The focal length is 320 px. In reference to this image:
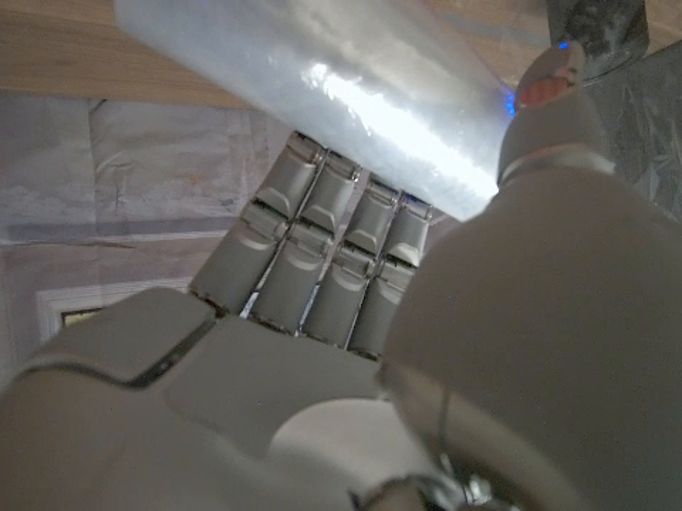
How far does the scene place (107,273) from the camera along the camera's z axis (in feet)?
1.509

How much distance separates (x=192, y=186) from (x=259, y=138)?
14.0cm

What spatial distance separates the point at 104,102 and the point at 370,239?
556mm

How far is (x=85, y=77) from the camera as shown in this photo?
1.372 feet

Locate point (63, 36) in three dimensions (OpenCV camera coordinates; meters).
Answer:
(-0.304, -0.222, 0.348)

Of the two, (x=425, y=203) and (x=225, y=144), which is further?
(x=225, y=144)

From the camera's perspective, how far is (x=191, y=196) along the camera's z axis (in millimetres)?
512

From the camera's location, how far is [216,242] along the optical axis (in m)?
0.521

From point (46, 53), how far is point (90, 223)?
0.197m

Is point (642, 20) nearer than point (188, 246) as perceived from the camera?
Yes

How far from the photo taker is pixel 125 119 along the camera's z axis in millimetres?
486

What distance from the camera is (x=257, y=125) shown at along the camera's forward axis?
563 mm

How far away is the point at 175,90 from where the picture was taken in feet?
1.553

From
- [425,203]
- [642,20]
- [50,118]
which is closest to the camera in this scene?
[425,203]

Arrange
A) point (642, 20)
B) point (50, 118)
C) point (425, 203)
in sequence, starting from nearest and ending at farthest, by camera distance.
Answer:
1. point (425, 203)
2. point (642, 20)
3. point (50, 118)

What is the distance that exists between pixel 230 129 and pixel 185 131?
0.072 meters

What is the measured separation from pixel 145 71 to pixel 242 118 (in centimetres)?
15.8

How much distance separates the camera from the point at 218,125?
0.537m

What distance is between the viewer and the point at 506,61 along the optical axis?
522 mm

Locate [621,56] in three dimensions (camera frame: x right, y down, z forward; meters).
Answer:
(0.301, -0.197, 0.352)

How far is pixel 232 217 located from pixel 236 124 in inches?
5.97

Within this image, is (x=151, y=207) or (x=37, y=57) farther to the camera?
(x=151, y=207)

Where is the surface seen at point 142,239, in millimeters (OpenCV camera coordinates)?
(-304, -23, 480)
